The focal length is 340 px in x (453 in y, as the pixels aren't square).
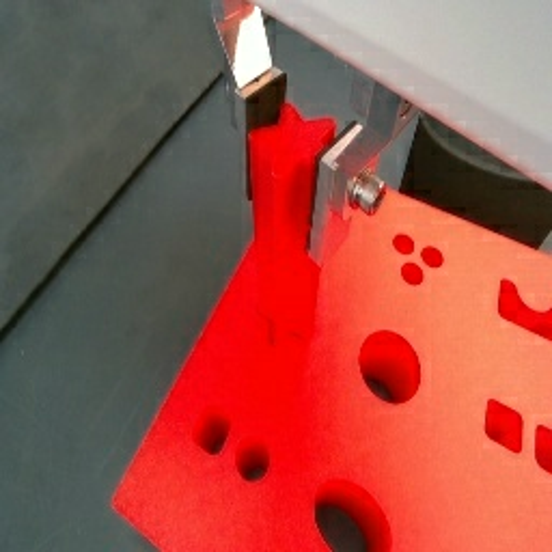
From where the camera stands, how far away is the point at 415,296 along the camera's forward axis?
21.8cm

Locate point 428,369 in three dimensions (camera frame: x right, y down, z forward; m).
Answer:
(0.092, 0.040, 0.195)

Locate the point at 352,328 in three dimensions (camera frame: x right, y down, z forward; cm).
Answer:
(5.1, 2.3, 20.8)

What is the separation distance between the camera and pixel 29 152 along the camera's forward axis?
0.281m

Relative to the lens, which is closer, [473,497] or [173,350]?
[473,497]

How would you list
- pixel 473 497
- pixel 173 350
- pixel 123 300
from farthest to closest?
1. pixel 123 300
2. pixel 173 350
3. pixel 473 497

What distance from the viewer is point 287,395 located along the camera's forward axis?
189 millimetres

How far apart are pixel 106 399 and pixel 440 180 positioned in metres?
0.296

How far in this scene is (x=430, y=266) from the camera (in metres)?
0.242

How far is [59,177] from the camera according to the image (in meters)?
0.297

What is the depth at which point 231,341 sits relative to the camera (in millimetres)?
206

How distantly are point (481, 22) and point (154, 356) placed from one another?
24.6 cm

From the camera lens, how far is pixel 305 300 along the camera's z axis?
0.176m

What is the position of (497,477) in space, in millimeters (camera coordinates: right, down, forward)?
(114, 75, 168)

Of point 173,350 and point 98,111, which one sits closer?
point 173,350

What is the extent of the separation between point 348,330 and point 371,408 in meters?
0.038

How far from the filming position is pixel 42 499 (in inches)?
8.36

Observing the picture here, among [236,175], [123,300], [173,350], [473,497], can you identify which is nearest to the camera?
[473,497]

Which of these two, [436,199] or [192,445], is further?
[436,199]

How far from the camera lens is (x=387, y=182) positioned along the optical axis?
341 mm

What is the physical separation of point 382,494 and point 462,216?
0.694 feet

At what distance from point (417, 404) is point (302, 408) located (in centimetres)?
6.3

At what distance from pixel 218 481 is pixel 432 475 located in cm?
10.7
